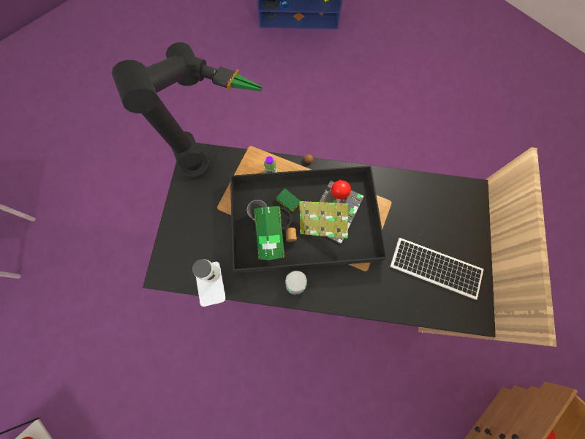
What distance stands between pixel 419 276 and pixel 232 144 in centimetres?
161.5

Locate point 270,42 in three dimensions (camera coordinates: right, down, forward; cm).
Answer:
(-18.2, -144.0, 262.4)

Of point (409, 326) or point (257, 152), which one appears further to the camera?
point (409, 326)

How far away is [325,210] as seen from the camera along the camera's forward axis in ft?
4.193

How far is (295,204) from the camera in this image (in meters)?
1.366

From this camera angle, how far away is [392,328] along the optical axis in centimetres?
198.8

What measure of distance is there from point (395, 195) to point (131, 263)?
1.688 metres

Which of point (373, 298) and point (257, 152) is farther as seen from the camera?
point (257, 152)

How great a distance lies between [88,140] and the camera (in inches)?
92.19

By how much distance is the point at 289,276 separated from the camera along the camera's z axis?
119.5cm

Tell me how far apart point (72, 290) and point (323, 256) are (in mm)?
1699

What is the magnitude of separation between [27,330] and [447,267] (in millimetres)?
2385

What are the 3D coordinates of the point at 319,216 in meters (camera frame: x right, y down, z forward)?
(0.110, -0.013, 1.292)

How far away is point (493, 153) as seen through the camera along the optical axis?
2.356m

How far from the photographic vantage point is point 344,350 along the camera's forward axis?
1948mm

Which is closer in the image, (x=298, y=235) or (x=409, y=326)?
(x=298, y=235)

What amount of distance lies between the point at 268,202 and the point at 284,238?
6.86 inches

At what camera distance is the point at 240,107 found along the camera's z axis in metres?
2.439

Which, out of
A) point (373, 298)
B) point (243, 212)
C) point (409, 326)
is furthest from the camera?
point (409, 326)

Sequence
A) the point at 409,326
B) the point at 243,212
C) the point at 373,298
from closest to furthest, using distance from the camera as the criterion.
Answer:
the point at 373,298, the point at 243,212, the point at 409,326

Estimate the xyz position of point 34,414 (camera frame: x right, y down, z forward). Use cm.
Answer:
(-146.8, 110.7, 182.7)

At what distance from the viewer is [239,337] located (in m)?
1.961

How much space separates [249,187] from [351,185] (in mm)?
448
